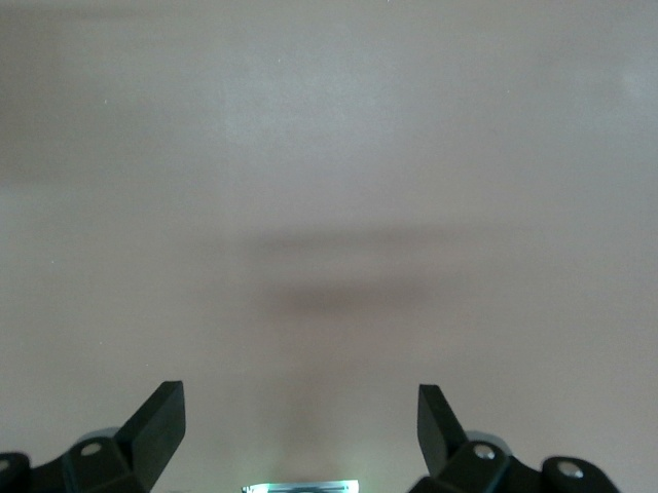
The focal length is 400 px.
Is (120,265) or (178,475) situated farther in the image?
(178,475)

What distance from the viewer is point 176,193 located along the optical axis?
0.56 metres

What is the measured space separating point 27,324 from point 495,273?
2.332ft

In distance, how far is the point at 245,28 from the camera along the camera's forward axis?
51.4 centimetres

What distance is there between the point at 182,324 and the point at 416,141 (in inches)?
17.22

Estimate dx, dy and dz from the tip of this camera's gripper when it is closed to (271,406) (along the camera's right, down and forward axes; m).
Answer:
(-0.085, 0.195, 0.474)

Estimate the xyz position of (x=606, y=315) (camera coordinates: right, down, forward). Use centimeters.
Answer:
(42.9, 10.6, 61.6)

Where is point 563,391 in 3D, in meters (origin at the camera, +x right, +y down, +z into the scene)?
(0.380, 0.235, 0.644)

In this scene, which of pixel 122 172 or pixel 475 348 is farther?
pixel 475 348

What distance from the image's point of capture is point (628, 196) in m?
0.57

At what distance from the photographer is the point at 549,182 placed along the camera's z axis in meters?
0.57

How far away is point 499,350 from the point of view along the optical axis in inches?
24.61

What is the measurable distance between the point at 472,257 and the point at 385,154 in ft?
0.66

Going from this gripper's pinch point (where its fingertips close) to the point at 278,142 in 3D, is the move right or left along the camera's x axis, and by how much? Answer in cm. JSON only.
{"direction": "left", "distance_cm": 6.3}

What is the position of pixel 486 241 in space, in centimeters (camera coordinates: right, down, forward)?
(22.9, -0.9, 58.5)

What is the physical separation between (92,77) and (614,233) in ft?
2.53

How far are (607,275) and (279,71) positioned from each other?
1.864 feet

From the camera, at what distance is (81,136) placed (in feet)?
1.77

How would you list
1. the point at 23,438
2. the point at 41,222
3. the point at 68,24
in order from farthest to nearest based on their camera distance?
the point at 23,438 > the point at 41,222 > the point at 68,24

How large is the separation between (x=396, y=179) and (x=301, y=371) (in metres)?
0.33

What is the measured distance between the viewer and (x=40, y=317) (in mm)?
595

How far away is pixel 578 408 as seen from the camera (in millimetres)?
652

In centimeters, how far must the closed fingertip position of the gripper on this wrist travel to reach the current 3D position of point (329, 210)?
42.2

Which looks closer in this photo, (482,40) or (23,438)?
(482,40)

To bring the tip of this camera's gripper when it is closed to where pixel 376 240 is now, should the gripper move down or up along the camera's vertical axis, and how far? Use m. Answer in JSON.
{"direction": "up", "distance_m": 0.070}

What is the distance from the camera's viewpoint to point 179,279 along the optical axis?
0.59 meters

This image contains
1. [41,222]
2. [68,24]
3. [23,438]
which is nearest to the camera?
[68,24]
